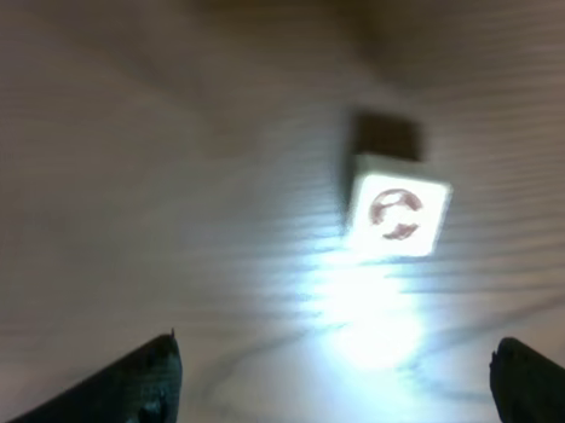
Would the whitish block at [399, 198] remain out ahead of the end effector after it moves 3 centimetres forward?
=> Yes.
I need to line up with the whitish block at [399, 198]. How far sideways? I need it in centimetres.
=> Right: 2.4 centimetres.
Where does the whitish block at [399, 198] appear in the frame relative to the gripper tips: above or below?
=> Above.
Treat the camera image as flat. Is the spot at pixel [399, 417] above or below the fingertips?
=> Below.
